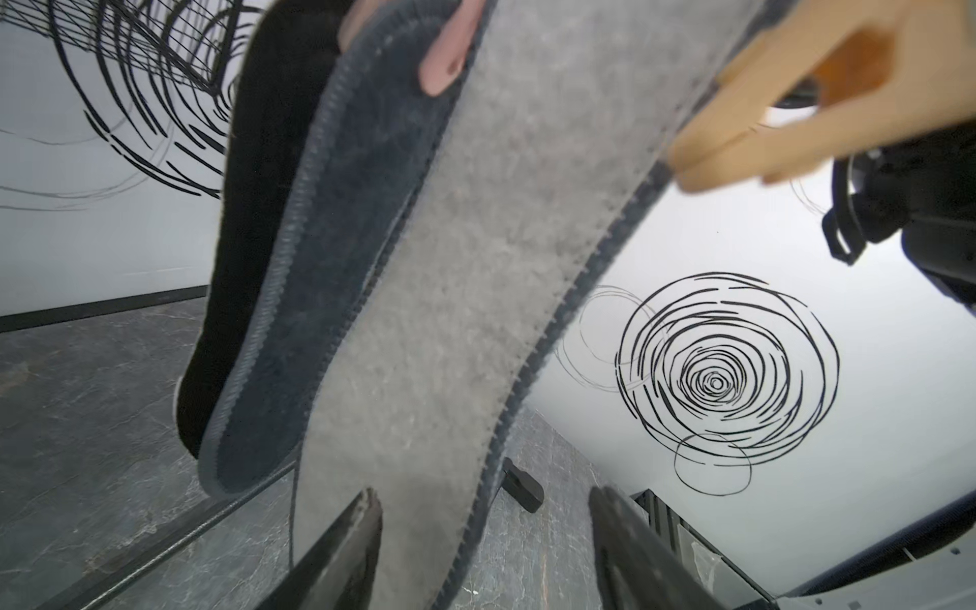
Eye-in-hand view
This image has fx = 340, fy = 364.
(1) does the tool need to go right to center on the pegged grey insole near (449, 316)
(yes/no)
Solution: no
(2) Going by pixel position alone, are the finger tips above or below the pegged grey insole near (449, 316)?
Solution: Below.
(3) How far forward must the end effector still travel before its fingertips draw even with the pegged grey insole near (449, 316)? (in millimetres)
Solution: Approximately 30 millimetres.
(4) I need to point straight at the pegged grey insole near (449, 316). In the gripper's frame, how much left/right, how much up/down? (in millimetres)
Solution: Left by 11 millimetres; up by 39 millimetres.
